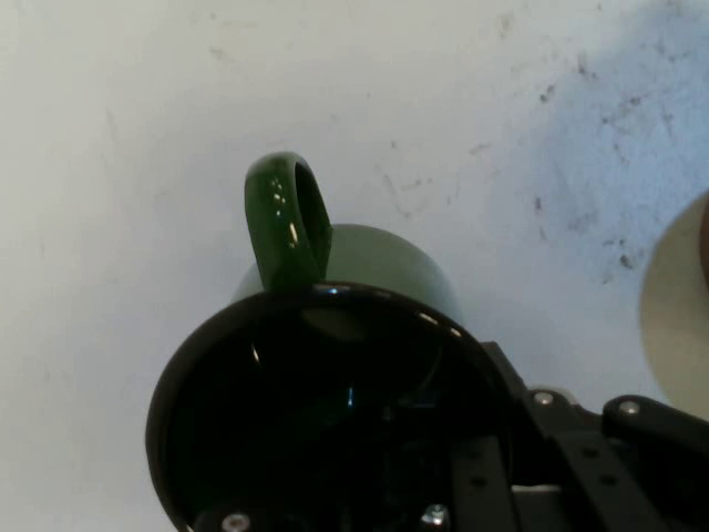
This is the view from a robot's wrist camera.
Please report the distance between the lens and pixel (36, 486). Answer in millimetres. Number only.
305
Depth reading at pixel (119, 40) in millimetres? Number only.
314
Camera-to-pixel (677, 109) range in millimetres? Number only.
242
depth from camera for pixel (531, 298)
Answer in millimetres. Number only.
250
What's the z-distance of pixel (13, 425) from the camera in millimetres? Number only.
311
From the camera, how far is pixel (52, 53) in millimetres? Number only.
324
Is pixel (4, 295) more distant from the camera than 800 millimeters? Return a boolean.
false
